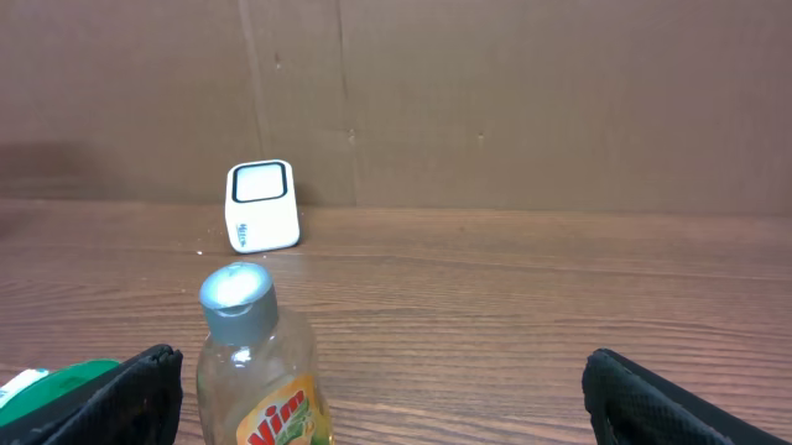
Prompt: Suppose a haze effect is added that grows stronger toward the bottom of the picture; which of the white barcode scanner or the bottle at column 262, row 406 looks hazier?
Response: The bottle.

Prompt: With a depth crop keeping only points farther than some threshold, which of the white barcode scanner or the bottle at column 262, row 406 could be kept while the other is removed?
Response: The white barcode scanner.

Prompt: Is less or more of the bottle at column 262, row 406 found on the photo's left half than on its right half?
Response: More.

